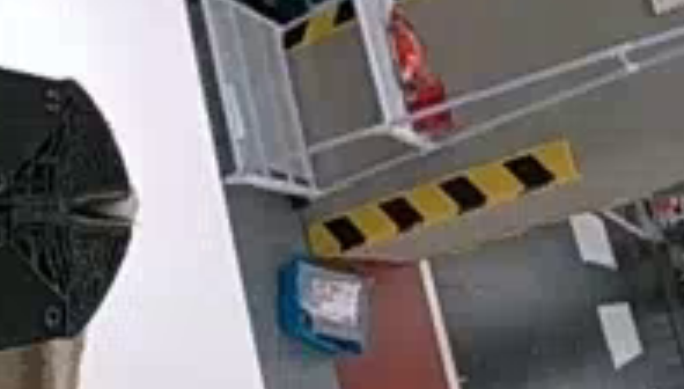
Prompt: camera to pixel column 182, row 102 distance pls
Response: 0.481 m

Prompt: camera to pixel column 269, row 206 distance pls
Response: 2.096 m

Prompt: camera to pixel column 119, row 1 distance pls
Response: 0.459 m

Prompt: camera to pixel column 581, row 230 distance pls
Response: 6.641 m

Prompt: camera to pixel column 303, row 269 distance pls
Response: 2.001 m

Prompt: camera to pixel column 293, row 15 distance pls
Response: 2.384 m

